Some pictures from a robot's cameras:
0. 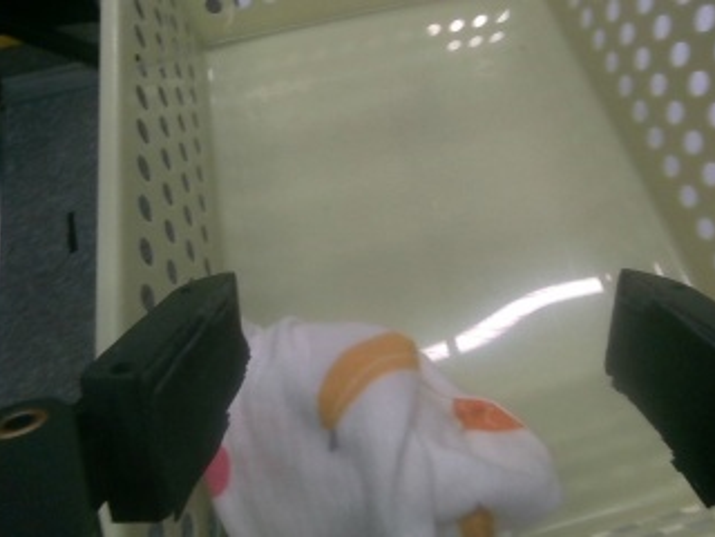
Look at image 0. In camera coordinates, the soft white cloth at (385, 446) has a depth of 11.3 cm.
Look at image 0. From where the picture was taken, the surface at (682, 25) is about 17.5 cm away.
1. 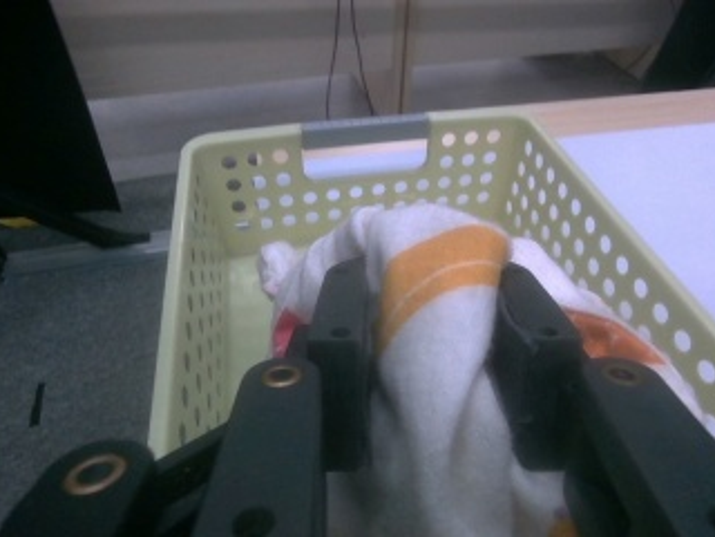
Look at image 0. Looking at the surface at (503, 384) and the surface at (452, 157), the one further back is the surface at (452, 157).
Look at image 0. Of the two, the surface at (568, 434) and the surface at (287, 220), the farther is the surface at (287, 220).
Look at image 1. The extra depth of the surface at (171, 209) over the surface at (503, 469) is 125.8 cm.
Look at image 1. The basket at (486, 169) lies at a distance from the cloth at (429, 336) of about 25.8 cm.
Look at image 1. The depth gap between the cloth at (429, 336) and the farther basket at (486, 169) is 23.5 cm.
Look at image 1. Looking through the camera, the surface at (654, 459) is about 5.2 cm away.
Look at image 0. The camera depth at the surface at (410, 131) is 23.7 cm.
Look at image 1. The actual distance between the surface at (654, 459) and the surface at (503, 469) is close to 2.8 cm.
